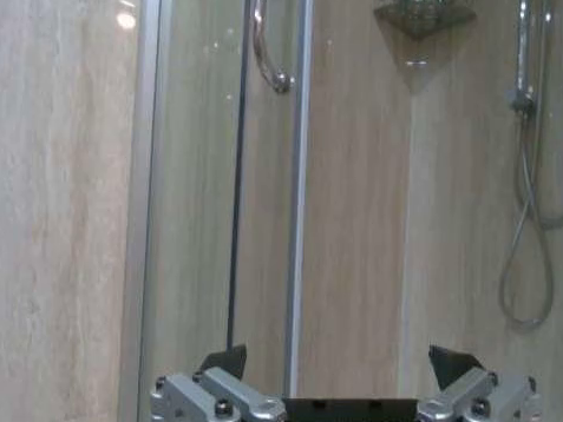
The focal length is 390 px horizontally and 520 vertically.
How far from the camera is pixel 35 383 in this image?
69.5 centimetres

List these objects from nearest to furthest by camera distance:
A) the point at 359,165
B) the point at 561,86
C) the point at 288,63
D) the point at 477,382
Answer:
the point at 477,382, the point at 288,63, the point at 561,86, the point at 359,165

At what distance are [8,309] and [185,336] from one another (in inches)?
11.75

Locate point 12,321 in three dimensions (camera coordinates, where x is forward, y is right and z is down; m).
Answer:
(0.679, -0.443, 0.138)

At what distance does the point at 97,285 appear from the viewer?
0.75 metres

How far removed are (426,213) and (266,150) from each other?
566 mm

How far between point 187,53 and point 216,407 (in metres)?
0.77

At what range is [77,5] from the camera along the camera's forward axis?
736 millimetres

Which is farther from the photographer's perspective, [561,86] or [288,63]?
[561,86]

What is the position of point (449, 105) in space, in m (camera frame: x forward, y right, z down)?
(1.152, 0.515, -0.244)

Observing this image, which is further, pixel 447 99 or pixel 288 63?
pixel 447 99

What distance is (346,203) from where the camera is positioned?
1.10 metres

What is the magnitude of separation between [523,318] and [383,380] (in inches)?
17.29

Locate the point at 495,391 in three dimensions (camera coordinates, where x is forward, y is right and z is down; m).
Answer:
(0.138, 0.081, 0.052)

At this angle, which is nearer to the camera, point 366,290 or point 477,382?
point 477,382

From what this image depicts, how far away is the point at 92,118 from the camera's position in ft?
2.45

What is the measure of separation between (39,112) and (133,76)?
0.17 m

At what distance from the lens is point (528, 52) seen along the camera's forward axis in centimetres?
95.5

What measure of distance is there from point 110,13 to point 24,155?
245mm

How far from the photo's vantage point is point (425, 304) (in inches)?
45.01

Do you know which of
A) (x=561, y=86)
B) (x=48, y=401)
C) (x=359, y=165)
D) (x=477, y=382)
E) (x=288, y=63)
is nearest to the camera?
(x=477, y=382)

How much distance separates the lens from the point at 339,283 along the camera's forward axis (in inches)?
42.84

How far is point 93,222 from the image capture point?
2.443 feet
